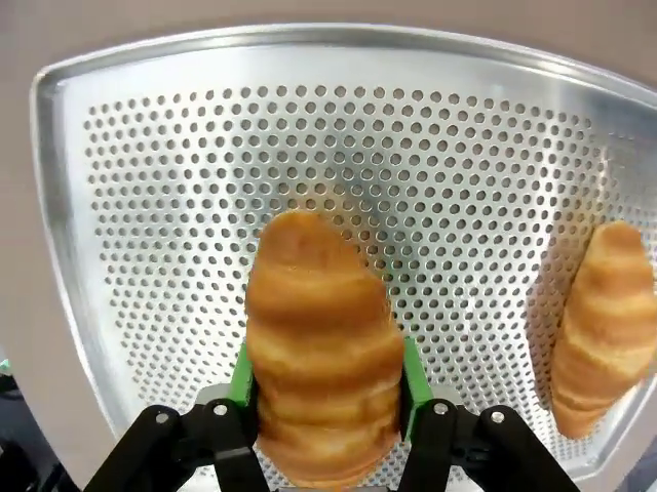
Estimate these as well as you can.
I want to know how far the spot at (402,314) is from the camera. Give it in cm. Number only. 18.1
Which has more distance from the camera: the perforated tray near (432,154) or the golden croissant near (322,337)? perforated tray
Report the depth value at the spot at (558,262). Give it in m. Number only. 0.171
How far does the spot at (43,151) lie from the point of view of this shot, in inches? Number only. 5.8
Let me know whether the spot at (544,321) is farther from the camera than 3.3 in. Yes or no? yes
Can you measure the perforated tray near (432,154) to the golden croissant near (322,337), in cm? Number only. 9.4
